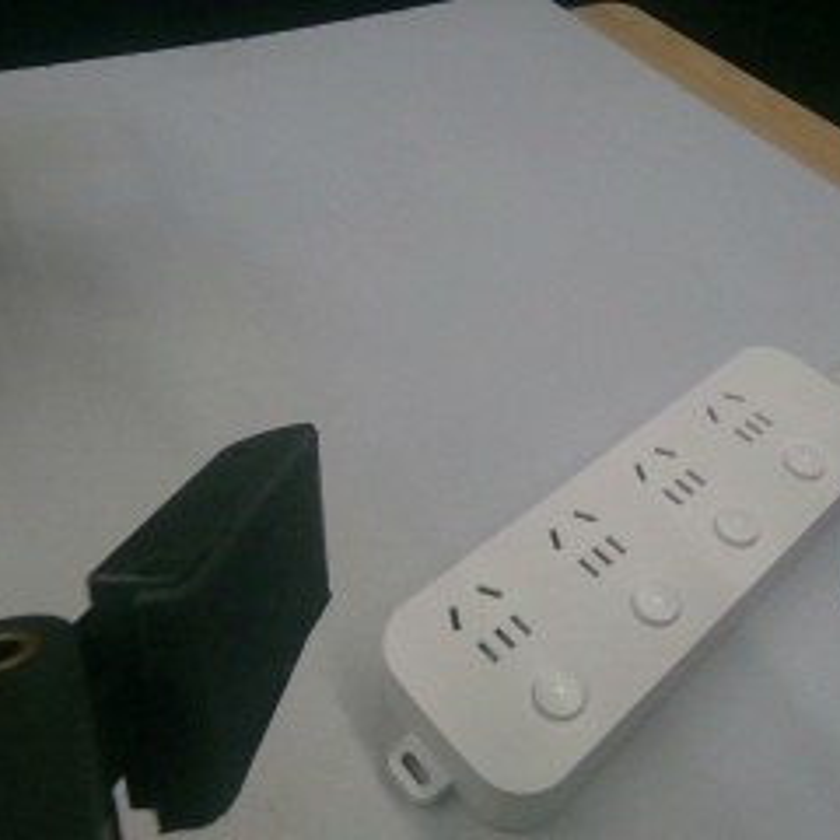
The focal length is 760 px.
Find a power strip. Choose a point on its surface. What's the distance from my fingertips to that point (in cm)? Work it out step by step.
Where the fingertips would meet: at (566, 463), depth ≈ 11.2 cm
Power strip: at (547, 638), depth ≈ 22.0 cm
Ahead = object depth − fingertip depth = 22.0 − 11.2 = 10.8 cm
Right of the fingertips ≈ 0.3 cm
Down from the fingertips ≈ 5.7 cm
Distance = √(ahead² + right² + down²) = √(10.8² + 0.3² + 5.7²) = 12.2 cm
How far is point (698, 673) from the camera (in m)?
0.249
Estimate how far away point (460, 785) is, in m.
0.211
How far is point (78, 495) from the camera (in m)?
0.275
